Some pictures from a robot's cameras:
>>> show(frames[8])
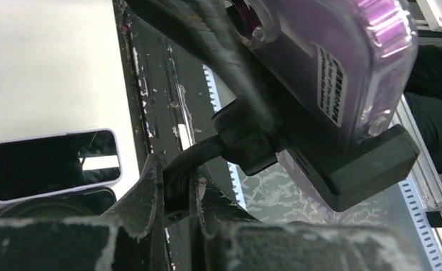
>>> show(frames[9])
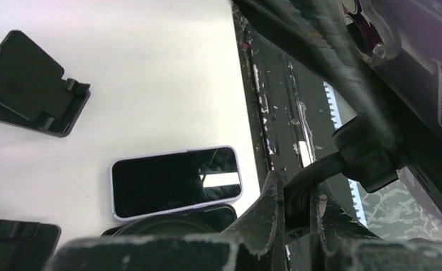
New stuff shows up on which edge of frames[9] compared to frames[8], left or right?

left

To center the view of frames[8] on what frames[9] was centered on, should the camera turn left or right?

left

